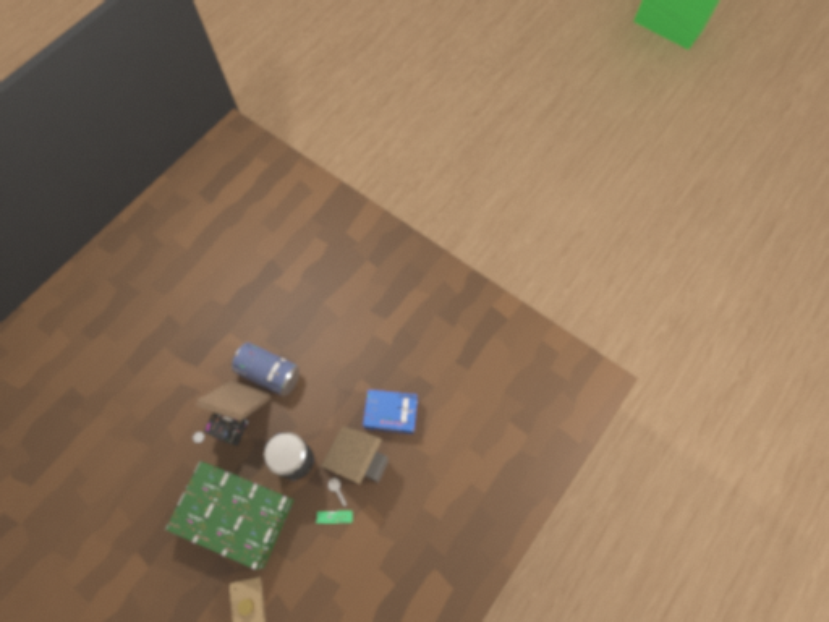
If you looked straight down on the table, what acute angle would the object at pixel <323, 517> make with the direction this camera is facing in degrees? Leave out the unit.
89
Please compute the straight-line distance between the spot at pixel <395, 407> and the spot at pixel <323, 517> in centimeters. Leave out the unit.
24.5
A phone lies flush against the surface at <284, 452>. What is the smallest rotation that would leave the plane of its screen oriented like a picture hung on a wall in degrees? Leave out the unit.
90
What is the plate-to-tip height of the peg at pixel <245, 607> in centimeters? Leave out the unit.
1.2
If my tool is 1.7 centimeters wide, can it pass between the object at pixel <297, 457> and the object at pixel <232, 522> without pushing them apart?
Yep.
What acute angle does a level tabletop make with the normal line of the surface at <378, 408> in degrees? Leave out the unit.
90
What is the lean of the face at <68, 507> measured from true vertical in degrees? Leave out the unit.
90
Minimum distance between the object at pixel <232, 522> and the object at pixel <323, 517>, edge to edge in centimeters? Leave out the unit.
5.1
